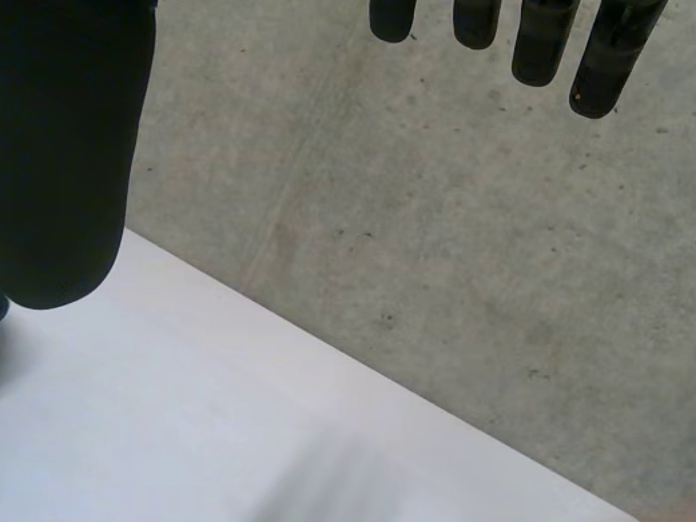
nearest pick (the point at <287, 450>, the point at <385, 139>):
the point at <287, 450>
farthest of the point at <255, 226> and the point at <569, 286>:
the point at <255, 226>
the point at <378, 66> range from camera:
67.6 centimetres
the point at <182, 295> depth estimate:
72.5 centimetres
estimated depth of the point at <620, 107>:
60.1 centimetres
